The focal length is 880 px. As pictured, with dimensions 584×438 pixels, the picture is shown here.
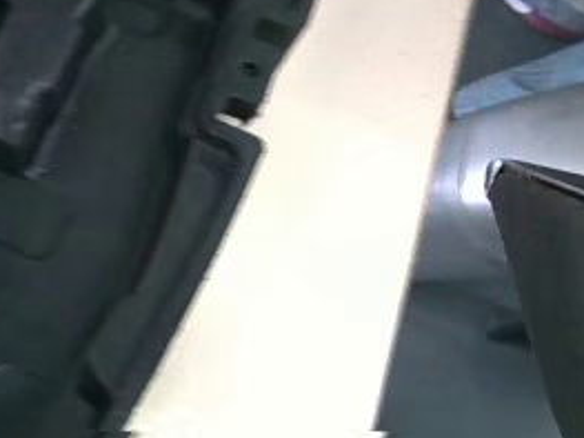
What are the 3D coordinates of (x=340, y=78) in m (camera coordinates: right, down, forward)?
(0.013, -0.041, 0.258)

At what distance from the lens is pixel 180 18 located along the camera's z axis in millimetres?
247

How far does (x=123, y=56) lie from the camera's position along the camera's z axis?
237mm

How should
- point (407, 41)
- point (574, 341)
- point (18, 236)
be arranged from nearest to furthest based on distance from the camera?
point (574, 341)
point (18, 236)
point (407, 41)

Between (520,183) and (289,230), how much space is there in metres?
0.132

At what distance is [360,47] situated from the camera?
265 millimetres

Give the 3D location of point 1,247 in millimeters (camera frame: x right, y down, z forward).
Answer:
(-70, 7, 204)

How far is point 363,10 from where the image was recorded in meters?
0.272

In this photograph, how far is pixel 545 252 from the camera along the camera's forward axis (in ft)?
0.322

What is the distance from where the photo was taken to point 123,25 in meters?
0.241

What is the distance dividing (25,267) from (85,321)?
20mm

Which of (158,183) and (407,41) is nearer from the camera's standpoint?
(158,183)

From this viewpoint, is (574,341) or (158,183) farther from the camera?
(158,183)

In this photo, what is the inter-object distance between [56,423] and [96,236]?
0.049m

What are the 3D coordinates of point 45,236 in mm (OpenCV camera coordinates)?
(-60, 5, 209)

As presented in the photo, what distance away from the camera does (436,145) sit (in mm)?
257

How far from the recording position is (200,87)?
0.722 ft

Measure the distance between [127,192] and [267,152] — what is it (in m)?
0.042

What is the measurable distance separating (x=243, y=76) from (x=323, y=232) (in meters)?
0.047

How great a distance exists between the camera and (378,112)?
0.256 meters

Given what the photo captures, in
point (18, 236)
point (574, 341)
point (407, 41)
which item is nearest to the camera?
point (574, 341)

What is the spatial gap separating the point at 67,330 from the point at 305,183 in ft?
0.250
